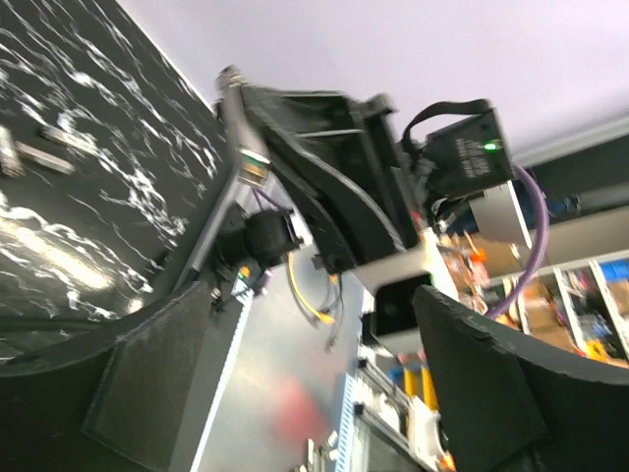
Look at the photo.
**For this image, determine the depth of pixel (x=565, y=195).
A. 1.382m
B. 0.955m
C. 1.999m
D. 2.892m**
B. 0.955m

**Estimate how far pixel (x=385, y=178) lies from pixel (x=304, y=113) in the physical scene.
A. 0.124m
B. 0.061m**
B. 0.061m

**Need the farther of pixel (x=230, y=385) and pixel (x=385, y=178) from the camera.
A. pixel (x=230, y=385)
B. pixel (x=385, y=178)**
A. pixel (x=230, y=385)

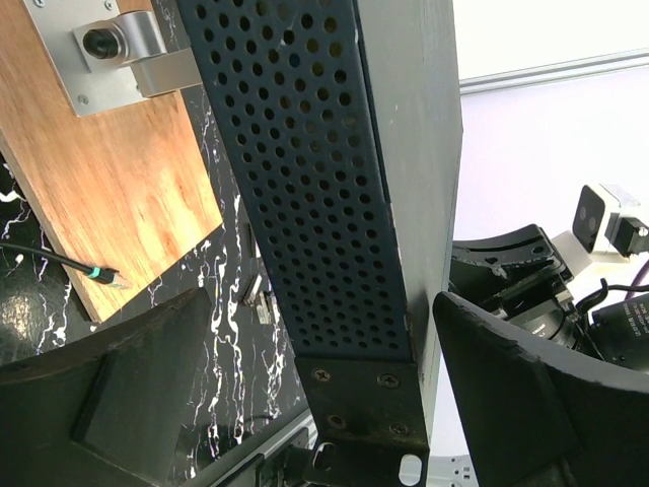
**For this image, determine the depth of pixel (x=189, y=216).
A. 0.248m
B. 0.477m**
B. 0.477m

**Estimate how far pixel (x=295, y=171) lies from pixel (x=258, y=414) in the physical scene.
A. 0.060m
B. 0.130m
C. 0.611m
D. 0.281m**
C. 0.611m

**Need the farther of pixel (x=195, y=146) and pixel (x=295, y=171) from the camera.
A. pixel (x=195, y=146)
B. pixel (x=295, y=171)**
A. pixel (x=195, y=146)

